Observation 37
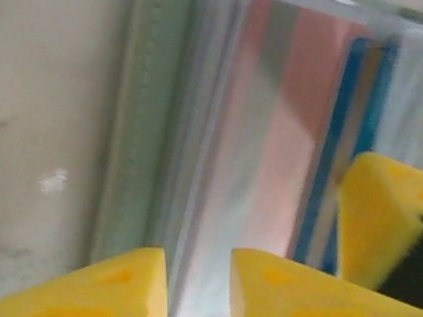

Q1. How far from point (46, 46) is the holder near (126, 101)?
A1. 2.2 centimetres

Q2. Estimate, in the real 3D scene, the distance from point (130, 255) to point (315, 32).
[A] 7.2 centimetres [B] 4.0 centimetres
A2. A

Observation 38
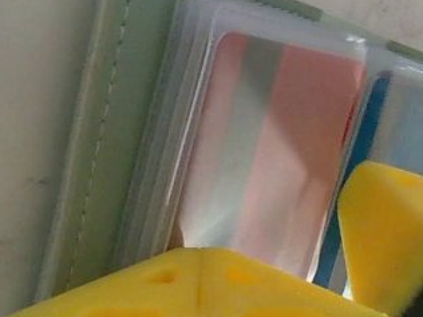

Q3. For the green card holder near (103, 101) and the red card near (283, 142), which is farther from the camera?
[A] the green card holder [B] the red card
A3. B

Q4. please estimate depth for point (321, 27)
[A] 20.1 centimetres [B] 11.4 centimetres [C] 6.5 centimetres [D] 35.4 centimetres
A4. B

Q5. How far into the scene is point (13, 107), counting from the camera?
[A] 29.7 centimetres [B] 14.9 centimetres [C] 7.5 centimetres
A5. C

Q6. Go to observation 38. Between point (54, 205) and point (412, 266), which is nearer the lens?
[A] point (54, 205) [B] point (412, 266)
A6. A

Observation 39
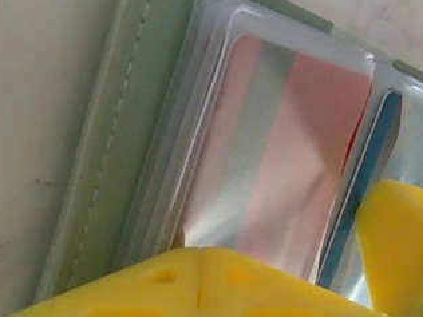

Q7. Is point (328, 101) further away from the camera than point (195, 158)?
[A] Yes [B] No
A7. A

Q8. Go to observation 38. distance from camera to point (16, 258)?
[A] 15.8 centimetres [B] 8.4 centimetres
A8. B

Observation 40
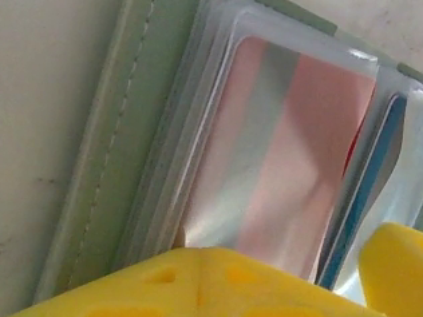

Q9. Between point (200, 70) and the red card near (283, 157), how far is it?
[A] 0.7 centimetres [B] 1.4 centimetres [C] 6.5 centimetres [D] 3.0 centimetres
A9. D

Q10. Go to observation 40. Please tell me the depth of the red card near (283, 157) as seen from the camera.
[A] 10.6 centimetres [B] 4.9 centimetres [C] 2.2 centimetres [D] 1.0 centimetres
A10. A

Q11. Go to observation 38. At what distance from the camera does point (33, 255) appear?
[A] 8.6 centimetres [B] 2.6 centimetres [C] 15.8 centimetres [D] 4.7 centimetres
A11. A

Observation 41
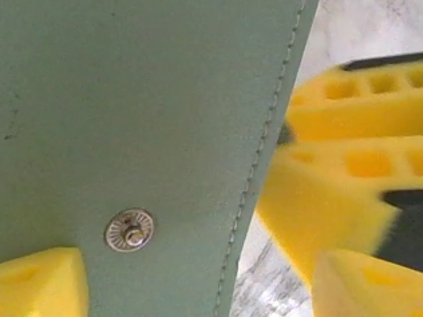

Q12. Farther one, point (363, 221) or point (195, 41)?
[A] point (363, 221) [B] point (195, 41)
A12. A

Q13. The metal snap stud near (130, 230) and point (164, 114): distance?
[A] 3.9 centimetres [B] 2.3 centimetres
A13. B

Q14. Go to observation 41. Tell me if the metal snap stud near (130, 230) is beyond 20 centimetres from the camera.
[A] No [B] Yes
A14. A

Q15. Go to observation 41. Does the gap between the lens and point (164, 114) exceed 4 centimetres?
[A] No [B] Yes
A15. B

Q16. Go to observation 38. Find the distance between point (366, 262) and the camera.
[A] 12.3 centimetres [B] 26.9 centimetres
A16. A

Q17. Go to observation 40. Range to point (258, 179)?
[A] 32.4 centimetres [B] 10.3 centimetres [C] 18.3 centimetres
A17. B

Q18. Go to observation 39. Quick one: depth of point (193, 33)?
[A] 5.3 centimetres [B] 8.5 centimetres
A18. B

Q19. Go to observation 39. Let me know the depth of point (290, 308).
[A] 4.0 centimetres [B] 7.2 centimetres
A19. B

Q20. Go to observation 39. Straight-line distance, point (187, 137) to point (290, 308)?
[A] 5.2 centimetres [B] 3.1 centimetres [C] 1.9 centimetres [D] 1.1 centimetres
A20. B

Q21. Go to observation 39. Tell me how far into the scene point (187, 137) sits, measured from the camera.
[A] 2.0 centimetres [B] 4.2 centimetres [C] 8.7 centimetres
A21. C

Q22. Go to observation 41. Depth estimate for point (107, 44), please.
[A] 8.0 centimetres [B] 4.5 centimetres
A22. A

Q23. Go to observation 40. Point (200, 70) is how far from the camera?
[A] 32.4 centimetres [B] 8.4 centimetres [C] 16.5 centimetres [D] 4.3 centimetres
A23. B

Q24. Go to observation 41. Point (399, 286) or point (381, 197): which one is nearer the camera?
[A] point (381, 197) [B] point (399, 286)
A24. B

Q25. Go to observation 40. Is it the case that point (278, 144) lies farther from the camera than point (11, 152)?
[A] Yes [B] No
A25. A

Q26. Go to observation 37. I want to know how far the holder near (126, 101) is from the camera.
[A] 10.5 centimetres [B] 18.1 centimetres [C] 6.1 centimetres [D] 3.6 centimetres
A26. A

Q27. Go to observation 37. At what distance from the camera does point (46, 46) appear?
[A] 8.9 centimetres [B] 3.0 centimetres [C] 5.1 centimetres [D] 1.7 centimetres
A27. A

